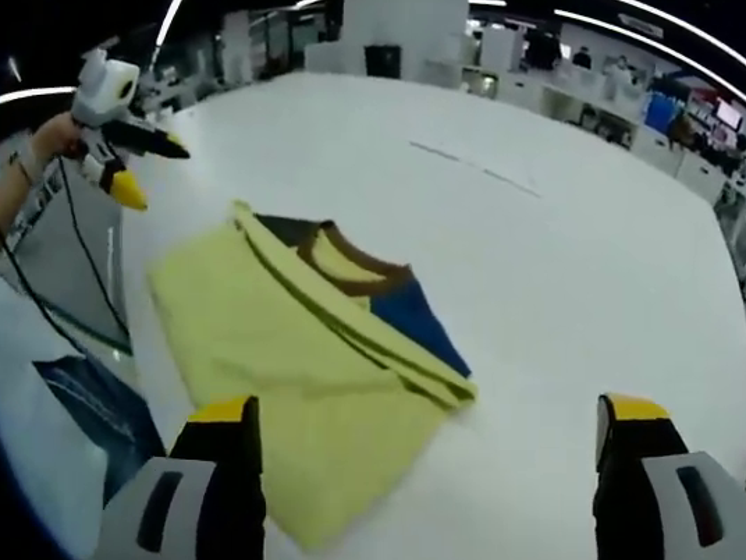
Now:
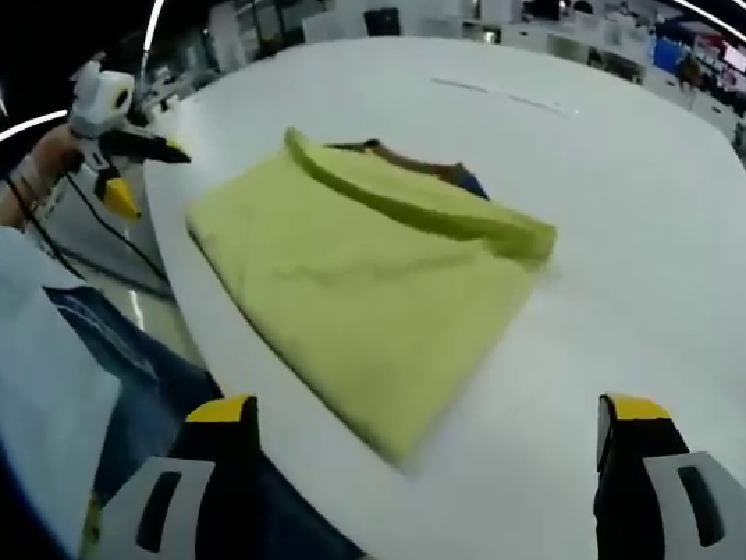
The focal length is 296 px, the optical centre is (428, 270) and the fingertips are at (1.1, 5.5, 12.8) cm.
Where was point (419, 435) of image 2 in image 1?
[330, 537]
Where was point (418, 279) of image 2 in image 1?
[341, 404]
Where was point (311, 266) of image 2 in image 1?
[250, 367]
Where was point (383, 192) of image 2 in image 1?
[319, 300]
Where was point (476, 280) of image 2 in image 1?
[396, 415]
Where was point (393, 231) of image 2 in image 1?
[328, 343]
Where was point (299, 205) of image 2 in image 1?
[245, 293]
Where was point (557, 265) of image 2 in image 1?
[480, 408]
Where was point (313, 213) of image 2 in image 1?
[256, 307]
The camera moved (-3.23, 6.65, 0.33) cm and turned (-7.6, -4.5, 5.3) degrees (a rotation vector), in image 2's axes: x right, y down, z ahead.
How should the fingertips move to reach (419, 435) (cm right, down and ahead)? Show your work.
Same point in image 1: (330, 537)
Lens distortion: too large to triangulate
Depth by eye ≈ 14.1 cm
Right of the camera ≈ -0.5 cm
Down from the camera ≈ 8.9 cm
Offset = (right, down, depth) − fingertips = (-0.5, 8.9, 14.1) − (1.1, 5.5, 12.8) = (-1.6, 3.4, 1.3) cm
Between the fingers? no
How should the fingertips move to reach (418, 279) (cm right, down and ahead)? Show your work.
Same point in image 1: (341, 404)
Lens distortion: too large to triangulate
Depth by eye ≈ 20.5 cm
Right of the camera = (x − centre x) × depth ÷ focal length = (418 − 428) × 20.5 ÷ 296 = -0.7 cm
Down from the camera = (y − centre y) × depth ÷ focal length = (279 − 270) × 20.5 ÷ 296 = 0.6 cm
Offset = (right, down, depth) − fingertips = (-0.7, 0.6, 20.5) − (1.1, 5.5, 12.8) = (-1.8, -4.9, 7.7) cm
Between the fingers? no
